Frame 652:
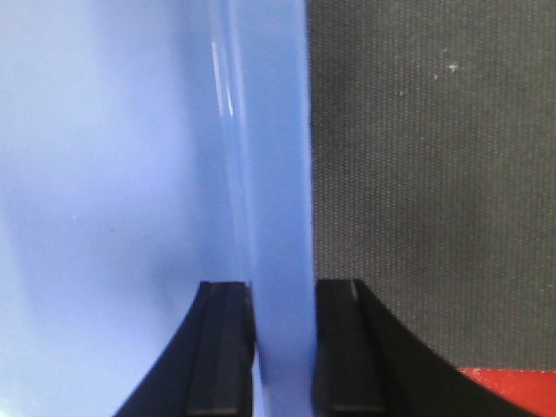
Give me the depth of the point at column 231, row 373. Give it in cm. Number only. 7.6
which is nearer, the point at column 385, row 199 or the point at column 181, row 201 point at column 181, row 201
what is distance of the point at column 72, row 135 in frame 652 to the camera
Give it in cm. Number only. 14.6
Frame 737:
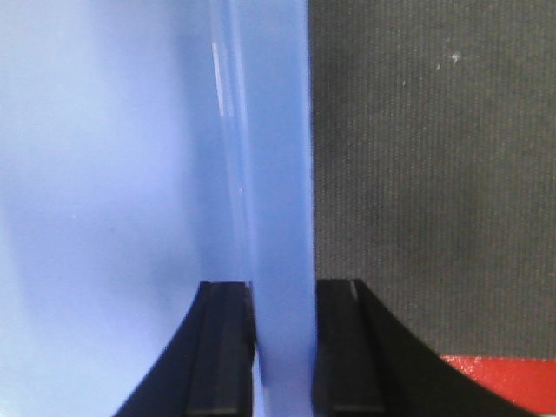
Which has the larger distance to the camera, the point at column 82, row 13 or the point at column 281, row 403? point at column 82, row 13
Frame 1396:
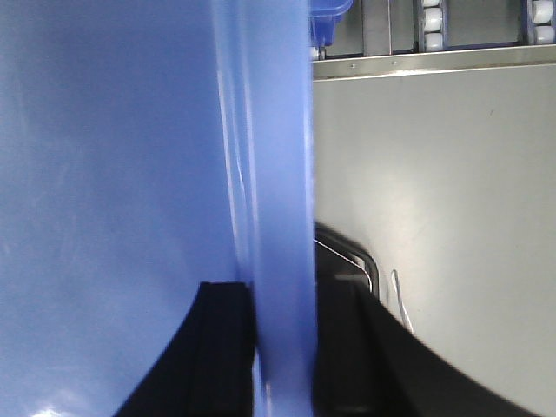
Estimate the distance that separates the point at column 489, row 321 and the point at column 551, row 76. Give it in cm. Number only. 58.6
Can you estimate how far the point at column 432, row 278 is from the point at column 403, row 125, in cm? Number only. 38.1
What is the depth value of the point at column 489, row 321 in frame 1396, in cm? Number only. 106.7
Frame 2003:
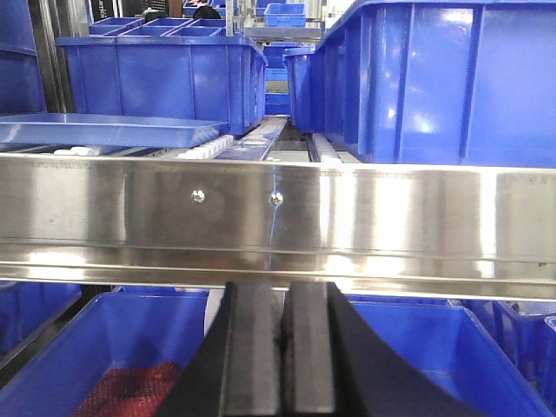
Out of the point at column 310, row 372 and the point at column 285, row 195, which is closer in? point at column 310, row 372
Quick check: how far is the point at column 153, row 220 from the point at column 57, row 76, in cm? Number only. 62.8
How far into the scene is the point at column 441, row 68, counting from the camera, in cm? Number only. 38.5
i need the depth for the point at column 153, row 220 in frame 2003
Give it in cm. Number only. 32.6
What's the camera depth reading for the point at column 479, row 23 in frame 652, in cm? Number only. 18.8
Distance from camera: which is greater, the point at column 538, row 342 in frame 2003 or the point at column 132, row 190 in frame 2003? point at column 538, row 342 in frame 2003
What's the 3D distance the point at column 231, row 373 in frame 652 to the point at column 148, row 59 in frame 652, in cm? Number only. 10.8
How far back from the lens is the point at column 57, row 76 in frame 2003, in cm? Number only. 81.1
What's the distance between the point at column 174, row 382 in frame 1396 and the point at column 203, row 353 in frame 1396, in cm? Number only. 0.9
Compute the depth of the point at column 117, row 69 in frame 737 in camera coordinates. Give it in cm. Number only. 13.9
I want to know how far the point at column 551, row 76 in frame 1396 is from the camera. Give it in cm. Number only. 85.5
